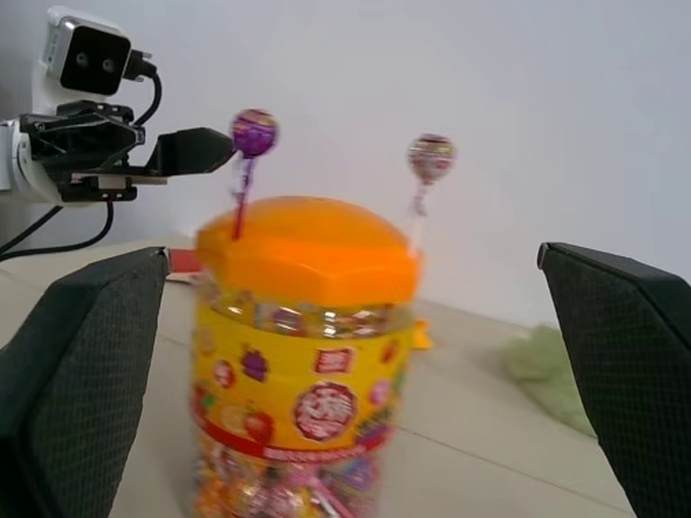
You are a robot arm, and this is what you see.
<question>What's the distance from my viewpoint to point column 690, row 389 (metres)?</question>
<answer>0.064 m</answer>
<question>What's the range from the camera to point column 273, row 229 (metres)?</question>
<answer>0.280 m</answer>
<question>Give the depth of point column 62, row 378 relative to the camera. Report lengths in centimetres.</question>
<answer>6.1 cm</answer>
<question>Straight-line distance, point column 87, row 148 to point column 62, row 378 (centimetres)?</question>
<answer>25.2 cm</answer>
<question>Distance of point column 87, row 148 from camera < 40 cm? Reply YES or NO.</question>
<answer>YES</answer>
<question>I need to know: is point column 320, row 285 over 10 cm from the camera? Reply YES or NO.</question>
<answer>YES</answer>
